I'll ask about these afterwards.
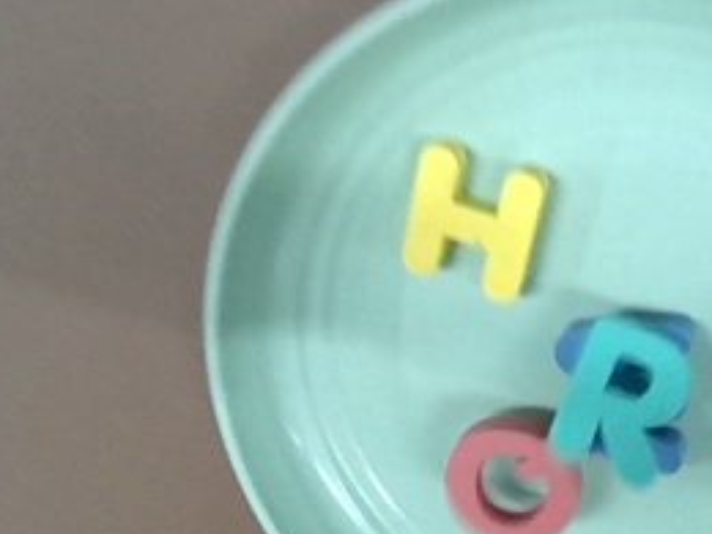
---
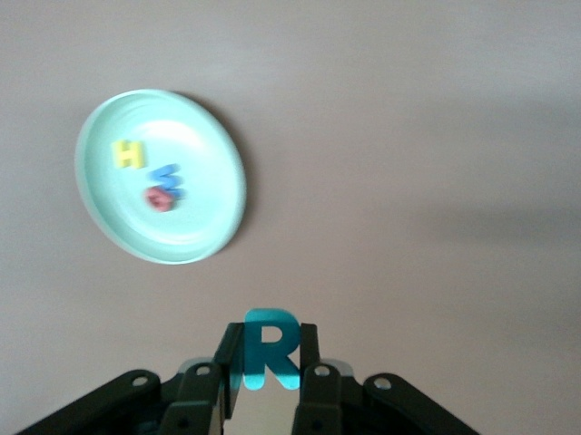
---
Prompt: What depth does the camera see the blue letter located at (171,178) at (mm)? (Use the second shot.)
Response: 406

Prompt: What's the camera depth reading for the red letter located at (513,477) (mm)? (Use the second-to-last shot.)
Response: 268

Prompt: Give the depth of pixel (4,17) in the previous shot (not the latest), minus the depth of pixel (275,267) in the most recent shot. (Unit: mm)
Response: -140

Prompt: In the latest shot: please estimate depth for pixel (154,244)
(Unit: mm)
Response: 435

